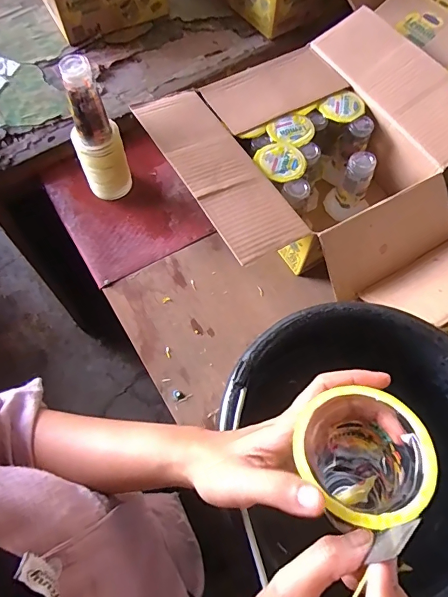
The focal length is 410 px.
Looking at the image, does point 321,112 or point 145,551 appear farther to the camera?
point 321,112

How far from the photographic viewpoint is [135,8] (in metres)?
0.833

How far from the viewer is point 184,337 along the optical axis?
63.1 cm

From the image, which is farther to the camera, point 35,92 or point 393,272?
point 35,92

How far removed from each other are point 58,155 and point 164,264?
30.4 cm

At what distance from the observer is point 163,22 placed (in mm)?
869

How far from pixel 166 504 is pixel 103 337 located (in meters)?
0.933

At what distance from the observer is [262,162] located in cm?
61.2

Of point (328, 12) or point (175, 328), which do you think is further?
point (328, 12)

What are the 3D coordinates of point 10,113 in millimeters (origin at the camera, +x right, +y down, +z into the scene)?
(-416, -361, 768)

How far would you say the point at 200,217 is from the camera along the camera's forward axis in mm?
716

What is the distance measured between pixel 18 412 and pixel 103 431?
0.252 ft

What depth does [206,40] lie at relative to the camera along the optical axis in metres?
0.843

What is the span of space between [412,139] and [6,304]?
1.307 metres

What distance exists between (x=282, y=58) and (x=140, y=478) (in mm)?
705

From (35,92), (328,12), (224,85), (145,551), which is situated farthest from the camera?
(328,12)

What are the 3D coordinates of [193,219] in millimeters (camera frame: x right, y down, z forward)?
(-54, -140, 715)

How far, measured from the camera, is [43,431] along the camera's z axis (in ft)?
1.091

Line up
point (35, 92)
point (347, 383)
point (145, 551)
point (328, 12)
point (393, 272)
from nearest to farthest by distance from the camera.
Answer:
point (347, 383) < point (145, 551) < point (393, 272) < point (35, 92) < point (328, 12)

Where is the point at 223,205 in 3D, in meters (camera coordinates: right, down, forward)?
(-0.001, -0.129, 0.554)

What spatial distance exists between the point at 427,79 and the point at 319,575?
27.89 inches

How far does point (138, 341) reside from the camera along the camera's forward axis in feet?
2.026

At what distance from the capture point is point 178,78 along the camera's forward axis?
806 mm
